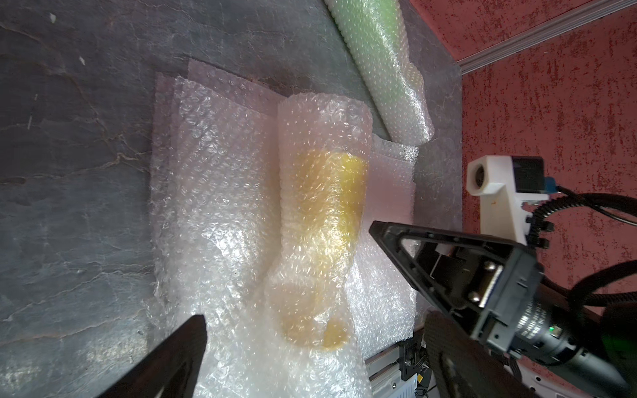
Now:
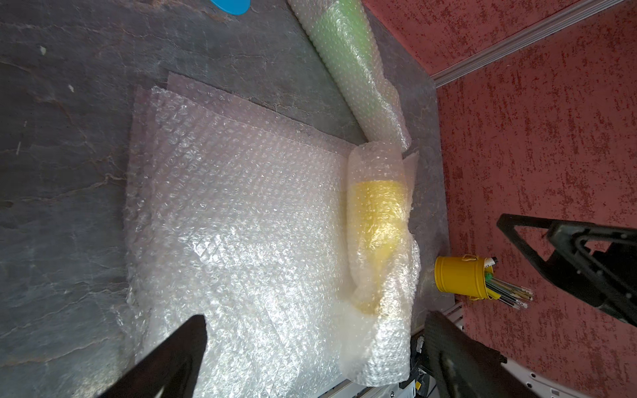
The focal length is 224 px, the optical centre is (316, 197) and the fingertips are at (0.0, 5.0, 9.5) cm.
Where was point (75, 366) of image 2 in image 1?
[89, 343]
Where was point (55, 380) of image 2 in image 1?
[70, 356]
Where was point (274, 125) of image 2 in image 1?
[294, 115]
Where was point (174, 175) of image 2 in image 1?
[197, 170]
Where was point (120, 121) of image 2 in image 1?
[132, 98]
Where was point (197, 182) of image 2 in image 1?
[220, 176]
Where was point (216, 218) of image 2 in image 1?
[238, 213]
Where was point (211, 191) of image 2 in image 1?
[233, 186]
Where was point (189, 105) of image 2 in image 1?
[213, 97]
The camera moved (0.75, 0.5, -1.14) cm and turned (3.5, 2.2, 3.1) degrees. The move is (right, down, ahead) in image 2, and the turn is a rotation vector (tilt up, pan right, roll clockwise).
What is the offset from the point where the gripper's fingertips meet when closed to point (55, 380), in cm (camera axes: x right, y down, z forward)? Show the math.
In image 1: (70, 356)
Lens distortion: small, but non-square pixels can throw off triangulation
Depth ≈ 16.3 cm
Right of the camera ≈ -19.1 cm
Down from the camera ≈ 12.6 cm
From the fingertips = (right, down, depth) - fingertips = (-19.1, 12.6, 16.3) - (0.0, 5.0, 9.5) = (-19.1, 7.6, 6.8) cm
Would closing now pinch that exact spot? no
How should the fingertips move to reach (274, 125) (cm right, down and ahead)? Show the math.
In image 1: (294, 115)
Lens distortion: small
Without the rotation = (294, 115) rotated by (-3.5, -2.2, -3.1) degrees = (282, 131)
Disparity in x = 282 - 274 = 8 px, too small to triangulate
Depth ≈ 30.3 cm
Right of the camera ≈ -5.6 cm
Down from the camera ≈ -9.1 cm
From the fingertips = (right, down, depth) - fingertips = (-5.6, -9.1, 30.3) - (0.0, 5.0, 9.5) = (-5.6, -14.1, 20.8) cm
Would closing now pinch that exact spot? no
